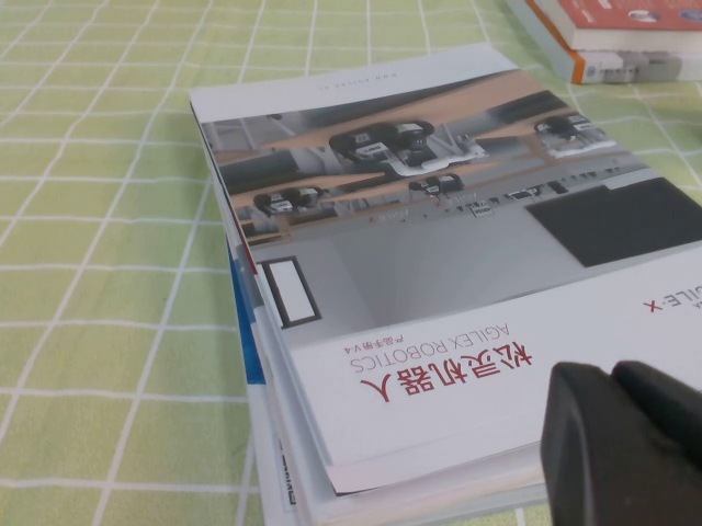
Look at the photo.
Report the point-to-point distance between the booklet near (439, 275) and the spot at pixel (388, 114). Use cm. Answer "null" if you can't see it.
15.6 centimeters

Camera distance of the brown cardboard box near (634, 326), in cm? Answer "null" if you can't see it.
null

